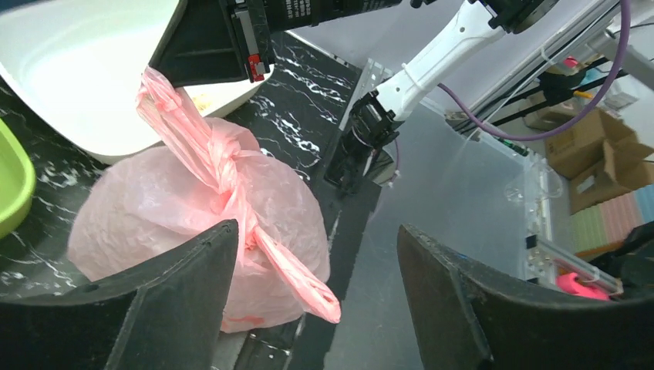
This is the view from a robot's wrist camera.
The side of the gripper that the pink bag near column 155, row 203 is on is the left.
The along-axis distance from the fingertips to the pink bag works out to 8.9 cm.
